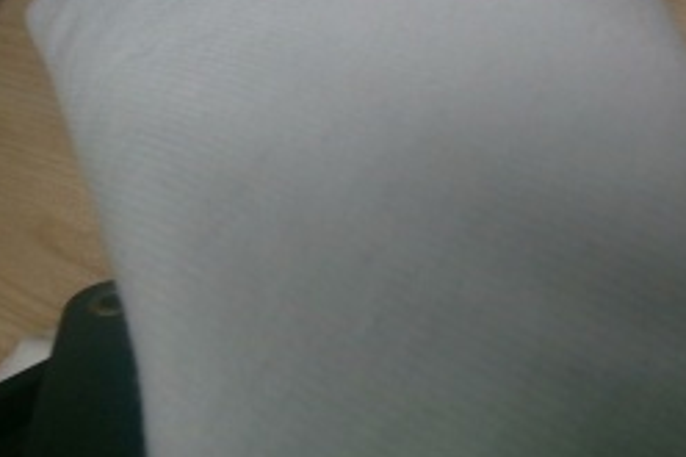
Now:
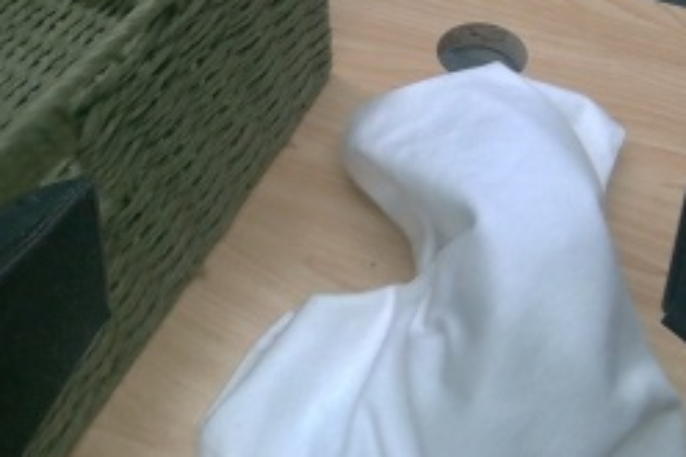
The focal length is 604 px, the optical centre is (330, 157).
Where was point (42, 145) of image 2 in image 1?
out of view
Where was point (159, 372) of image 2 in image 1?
out of view
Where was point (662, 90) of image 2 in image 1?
out of view
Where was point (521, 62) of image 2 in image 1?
out of view
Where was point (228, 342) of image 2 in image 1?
out of view
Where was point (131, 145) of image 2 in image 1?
out of view
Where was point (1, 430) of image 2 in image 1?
on the gripper
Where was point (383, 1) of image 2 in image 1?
out of view
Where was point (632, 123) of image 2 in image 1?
out of view
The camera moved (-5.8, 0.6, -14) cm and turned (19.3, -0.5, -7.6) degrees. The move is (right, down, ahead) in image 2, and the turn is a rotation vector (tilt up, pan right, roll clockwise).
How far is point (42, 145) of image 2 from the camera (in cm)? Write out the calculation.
In image 1: out of view, so can't triangulate
Depth by eye ≈ 16.4 cm
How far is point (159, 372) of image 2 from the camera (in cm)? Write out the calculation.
In image 1: out of view, so can't triangulate
Depth by eye ≈ 23.6 cm
